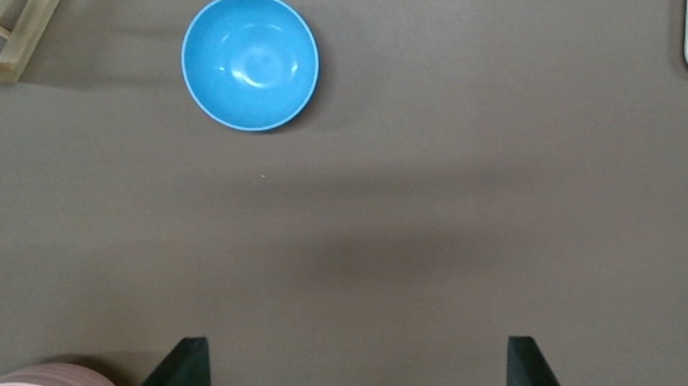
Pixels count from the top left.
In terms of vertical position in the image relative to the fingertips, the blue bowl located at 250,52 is further up.
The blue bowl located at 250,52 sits 42.3 centimetres from the gripper's fingertips.
